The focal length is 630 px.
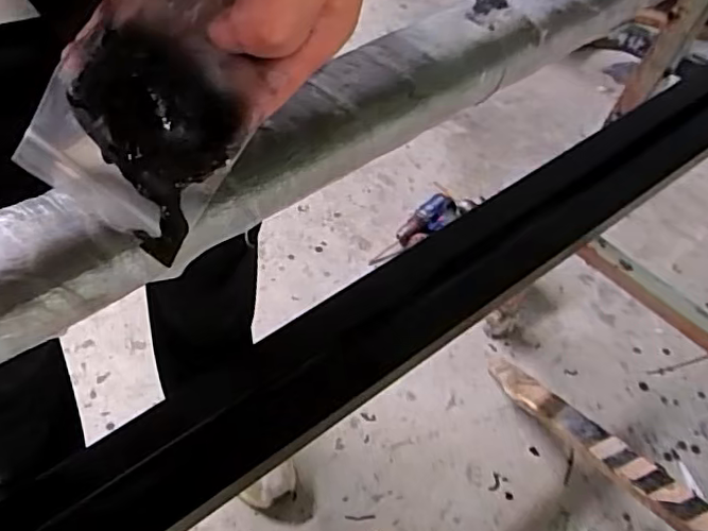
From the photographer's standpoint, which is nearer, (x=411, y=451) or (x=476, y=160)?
(x=411, y=451)

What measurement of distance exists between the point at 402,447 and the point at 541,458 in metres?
0.229

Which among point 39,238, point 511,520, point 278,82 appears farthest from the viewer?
point 511,520

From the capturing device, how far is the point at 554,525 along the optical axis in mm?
1034

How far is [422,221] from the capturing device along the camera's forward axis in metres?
1.350

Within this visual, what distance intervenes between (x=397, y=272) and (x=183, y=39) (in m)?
0.128

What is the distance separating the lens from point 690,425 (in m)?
1.199

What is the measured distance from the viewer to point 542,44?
18.20 inches

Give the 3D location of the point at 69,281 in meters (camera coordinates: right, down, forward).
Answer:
(-0.135, 0.008, 0.276)

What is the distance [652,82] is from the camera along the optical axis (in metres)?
0.854

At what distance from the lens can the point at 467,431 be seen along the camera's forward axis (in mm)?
1113

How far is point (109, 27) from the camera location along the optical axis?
21.5 cm

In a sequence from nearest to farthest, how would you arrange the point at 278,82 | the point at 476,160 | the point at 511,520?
the point at 278,82
the point at 511,520
the point at 476,160

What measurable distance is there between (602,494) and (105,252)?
1009 millimetres

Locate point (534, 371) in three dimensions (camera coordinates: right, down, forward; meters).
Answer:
(0.308, 0.191, 1.193)

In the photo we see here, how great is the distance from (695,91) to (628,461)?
24.09 inches

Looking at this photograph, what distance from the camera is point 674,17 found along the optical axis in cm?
79.9

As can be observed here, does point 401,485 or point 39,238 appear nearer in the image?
point 39,238

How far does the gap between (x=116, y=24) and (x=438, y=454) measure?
97.6 centimetres

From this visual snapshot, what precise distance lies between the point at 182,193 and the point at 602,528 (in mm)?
1035

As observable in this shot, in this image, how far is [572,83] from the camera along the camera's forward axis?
1.897m

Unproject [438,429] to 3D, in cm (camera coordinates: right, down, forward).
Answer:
(13.4, 28.1, 110.6)

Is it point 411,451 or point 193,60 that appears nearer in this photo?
point 193,60
